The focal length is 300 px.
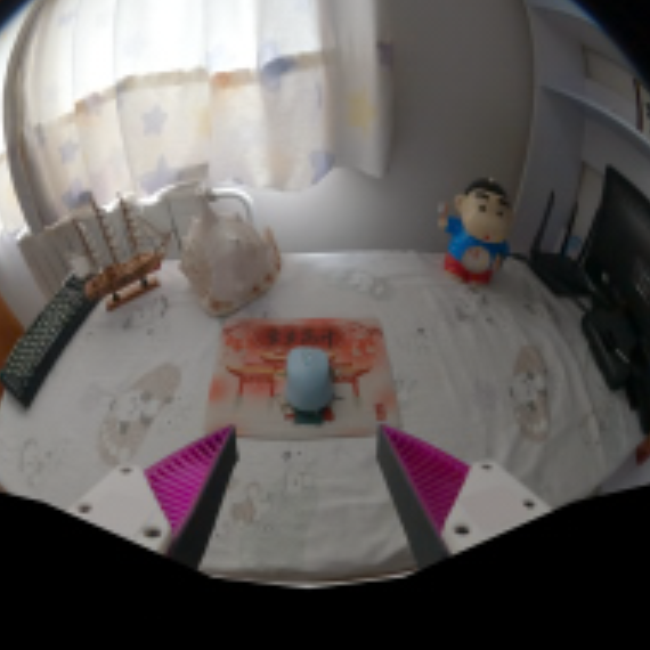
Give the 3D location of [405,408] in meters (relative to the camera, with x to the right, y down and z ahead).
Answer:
(0.112, 0.116, 0.395)

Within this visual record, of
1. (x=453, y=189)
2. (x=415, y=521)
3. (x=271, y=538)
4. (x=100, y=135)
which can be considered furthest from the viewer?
(x=453, y=189)

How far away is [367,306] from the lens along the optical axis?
0.530 meters

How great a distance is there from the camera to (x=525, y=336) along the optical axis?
0.487 meters

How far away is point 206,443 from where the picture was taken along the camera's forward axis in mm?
123

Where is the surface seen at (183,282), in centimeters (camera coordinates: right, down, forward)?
(-28.8, -8.6, 55.7)

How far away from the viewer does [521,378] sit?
425 millimetres

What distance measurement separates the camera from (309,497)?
0.309 meters

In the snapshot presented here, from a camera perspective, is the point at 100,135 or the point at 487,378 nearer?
the point at 487,378

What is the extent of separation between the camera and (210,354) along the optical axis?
443 mm

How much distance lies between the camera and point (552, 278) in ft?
1.927

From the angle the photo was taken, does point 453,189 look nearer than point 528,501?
No

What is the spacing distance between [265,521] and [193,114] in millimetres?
839

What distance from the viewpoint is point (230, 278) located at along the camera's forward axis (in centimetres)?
47.1

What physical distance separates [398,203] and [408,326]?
0.435m

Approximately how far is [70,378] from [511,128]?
1206mm

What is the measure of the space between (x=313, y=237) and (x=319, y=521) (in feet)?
2.363

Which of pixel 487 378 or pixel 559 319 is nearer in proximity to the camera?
pixel 487 378

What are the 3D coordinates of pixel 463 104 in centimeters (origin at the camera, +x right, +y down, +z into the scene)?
(37.0, -56.1, 54.4)

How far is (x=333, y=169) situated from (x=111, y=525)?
784 millimetres

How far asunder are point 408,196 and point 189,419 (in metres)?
0.743

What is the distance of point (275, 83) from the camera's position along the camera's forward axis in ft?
1.448

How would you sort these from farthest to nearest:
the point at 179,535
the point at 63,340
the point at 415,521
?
the point at 63,340
the point at 415,521
the point at 179,535
